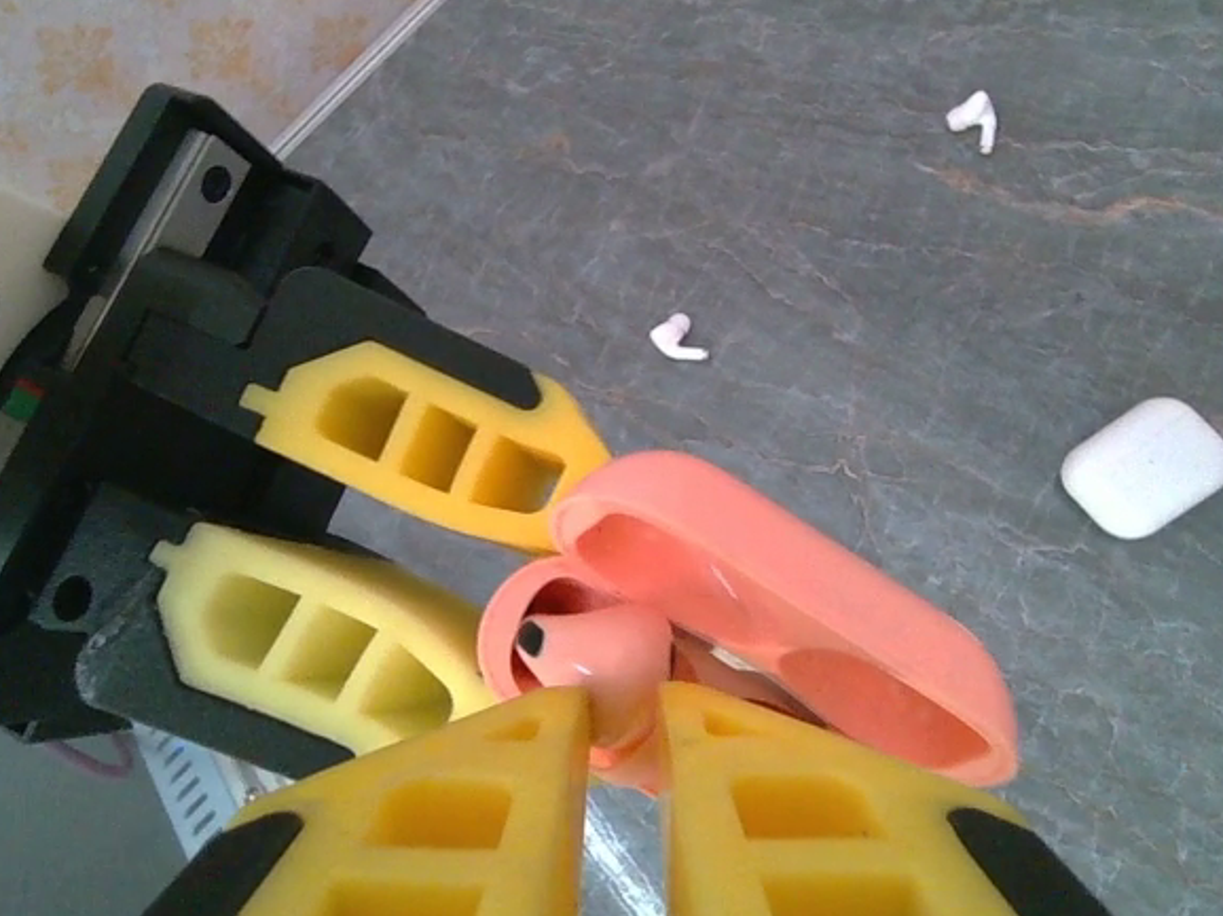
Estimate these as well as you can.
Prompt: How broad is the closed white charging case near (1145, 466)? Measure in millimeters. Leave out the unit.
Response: 60

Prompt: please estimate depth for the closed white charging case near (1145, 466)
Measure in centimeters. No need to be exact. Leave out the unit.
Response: 34

